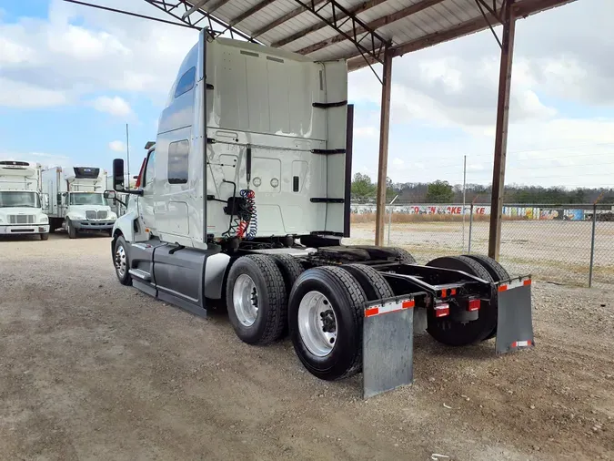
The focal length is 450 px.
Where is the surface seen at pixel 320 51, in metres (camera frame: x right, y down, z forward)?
(0.36, -4.72, 11.98)

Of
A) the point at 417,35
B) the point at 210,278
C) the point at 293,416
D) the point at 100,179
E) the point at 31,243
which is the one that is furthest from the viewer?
the point at 100,179

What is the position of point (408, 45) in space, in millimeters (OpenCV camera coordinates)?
(2309, -4196, 10289)

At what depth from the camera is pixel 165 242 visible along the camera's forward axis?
7445 millimetres

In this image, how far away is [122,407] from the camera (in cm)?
361

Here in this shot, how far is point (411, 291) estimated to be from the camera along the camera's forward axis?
177 inches

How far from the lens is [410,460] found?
2.92 metres

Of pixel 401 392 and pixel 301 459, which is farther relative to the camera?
pixel 401 392

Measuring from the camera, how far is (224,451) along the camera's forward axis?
9.86 feet

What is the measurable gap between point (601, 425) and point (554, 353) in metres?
1.59

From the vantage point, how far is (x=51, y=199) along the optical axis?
22.1 meters

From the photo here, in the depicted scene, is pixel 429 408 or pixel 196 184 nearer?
pixel 429 408

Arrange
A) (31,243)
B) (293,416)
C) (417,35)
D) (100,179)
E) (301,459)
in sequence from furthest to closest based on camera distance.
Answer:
(100,179) → (31,243) → (417,35) → (293,416) → (301,459)

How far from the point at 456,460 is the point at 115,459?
2179 mm

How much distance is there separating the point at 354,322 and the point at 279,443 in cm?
113

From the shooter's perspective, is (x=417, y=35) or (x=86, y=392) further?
(x=417, y=35)

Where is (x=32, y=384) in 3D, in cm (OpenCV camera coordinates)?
(-245, 137, 404)

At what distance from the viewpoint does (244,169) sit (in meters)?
6.32

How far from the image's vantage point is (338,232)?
711 cm

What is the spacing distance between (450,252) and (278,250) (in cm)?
896

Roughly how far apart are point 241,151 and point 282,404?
3672 millimetres

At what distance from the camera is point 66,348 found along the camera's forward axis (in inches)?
197

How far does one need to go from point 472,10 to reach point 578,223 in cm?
1840
